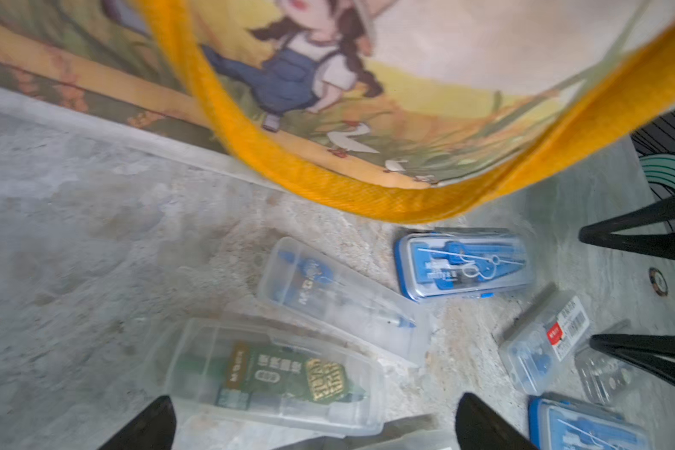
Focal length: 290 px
<question>What translation of the gripper, in its own frame, lands the fingertips on the canvas bag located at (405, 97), in centimeters?</question>
<answer>3.9 cm to the right, 8.4 cm up, 7.7 cm forward</answer>
<question>Tell me the end-effector-frame translation to the blue case located at (601, 448). [centimeters]</question>
<answer>25.5 cm to the right, 18.3 cm down, 8.7 cm forward</answer>
